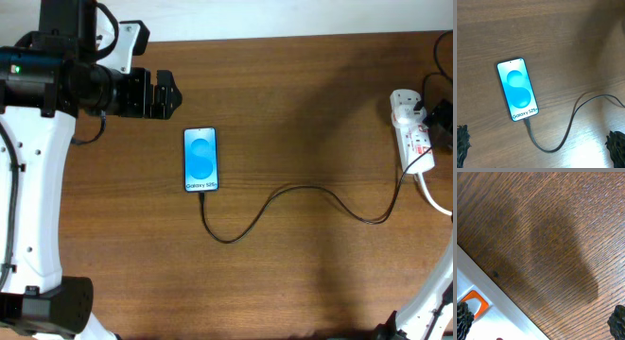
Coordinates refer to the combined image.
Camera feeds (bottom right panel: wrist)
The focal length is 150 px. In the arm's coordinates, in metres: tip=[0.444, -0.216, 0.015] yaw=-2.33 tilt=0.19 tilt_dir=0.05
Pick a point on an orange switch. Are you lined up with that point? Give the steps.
Orange switch: at (473, 302)
Where the gripper would land: (545, 290)
Gap right in the image ~ -0.047 m
Gap up in the image ~ -0.001 m
Image right, in the arm's axes = (cos(yaw), sin(yaw)) = (cos(-2.33), sin(-2.33)) = (-0.688, -0.725)
Image up, in the arm's axes = (-sin(yaw), cos(yaw)) = (0.725, -0.688)
Move = gap right * image right + gap up * image up = -0.047 * (-0.688, -0.725) + (-0.001) * (0.725, -0.688) = (0.032, 0.035) m
Goal = tip + move = (0.444, -0.216) + (0.032, 0.035) = (0.476, -0.181) m
Length of the move = sqrt(0.032**2 + 0.035**2) = 0.047 m
Lined up (within 0.02 m)? 0.047 >= 0.02, so no
